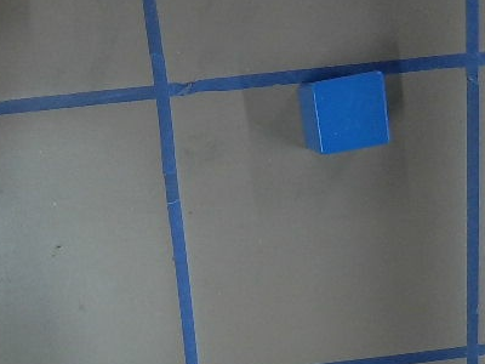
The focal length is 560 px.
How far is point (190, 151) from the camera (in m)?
0.430
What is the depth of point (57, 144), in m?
0.423
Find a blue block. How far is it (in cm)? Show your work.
Pixel: (342, 108)
Edge pixels: (303, 120), (386, 106)
Size in the image = sqrt((386 - 303)^2 + (120 - 106)^2) = 84 px
Physical size: about 5.7 cm
Depth = focal length * physical size / size in the image = 560 * 5.7 / 84 = 38.0 cm
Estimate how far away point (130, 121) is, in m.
0.423
